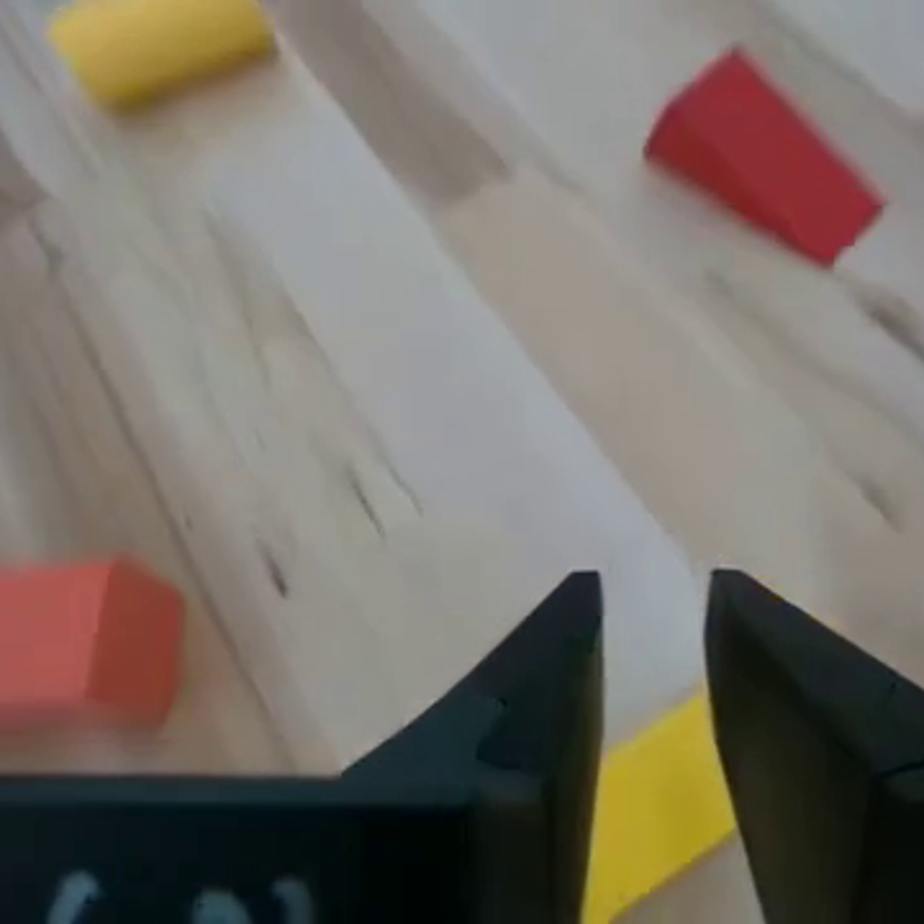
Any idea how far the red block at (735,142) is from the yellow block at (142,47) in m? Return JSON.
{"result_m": 0.186}
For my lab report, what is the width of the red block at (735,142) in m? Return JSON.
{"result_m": 0.029}
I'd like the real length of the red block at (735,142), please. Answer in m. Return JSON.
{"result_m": 0.059}
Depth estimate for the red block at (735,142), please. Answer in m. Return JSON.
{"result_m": 0.219}
